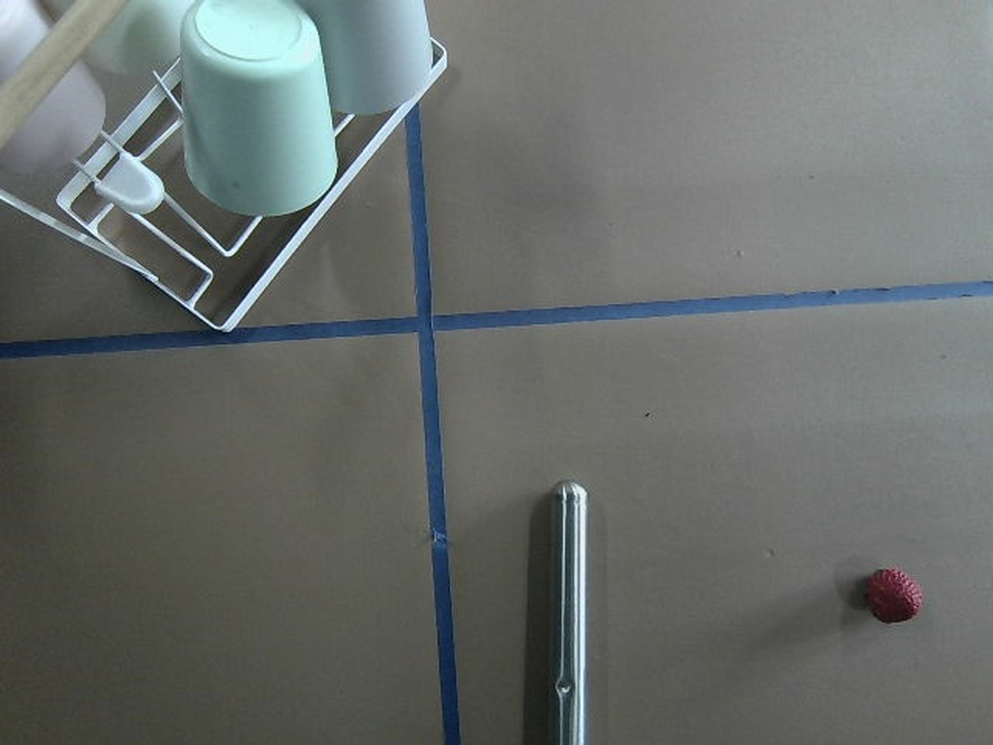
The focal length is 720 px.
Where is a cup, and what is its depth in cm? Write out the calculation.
Pixel: (256, 109)
Opposite edges: (184, 109), (329, 104)
Size in the image = √((329 - 184)² + (109 - 104)²) = 145 px
Actual size ≈ 6.4 cm
Distance from the camera = focal length · actual size / size in the image = 720 · 6.4 / 145 = 31.8 cm
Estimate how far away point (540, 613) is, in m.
0.440
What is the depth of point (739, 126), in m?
0.472
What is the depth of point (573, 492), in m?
0.430
